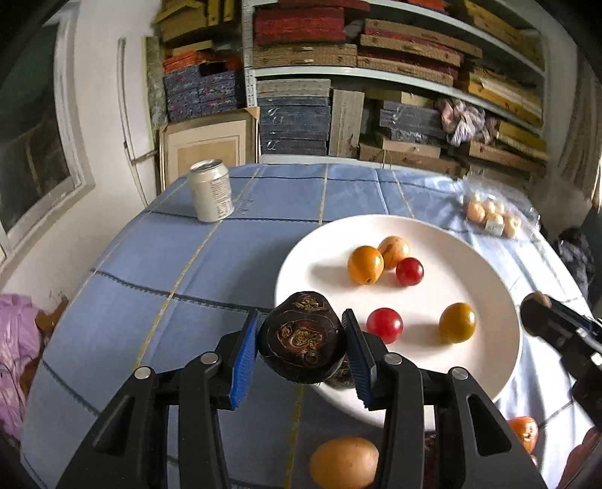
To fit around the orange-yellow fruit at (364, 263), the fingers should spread 3.6 cm.
